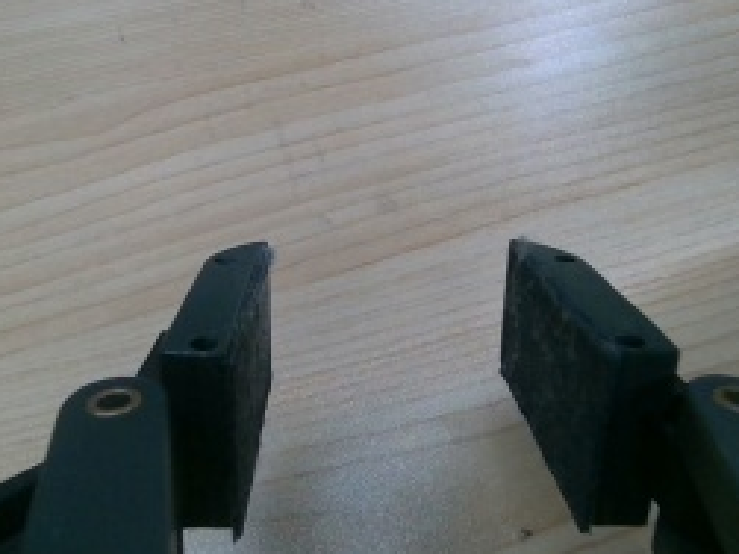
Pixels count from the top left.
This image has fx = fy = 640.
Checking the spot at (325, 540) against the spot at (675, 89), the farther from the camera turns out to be the spot at (675, 89).
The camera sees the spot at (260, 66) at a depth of twenty centimetres.
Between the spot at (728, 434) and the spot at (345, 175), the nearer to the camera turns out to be the spot at (728, 434).
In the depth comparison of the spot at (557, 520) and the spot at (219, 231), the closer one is the spot at (557, 520).
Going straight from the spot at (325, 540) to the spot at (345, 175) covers nine centimetres.
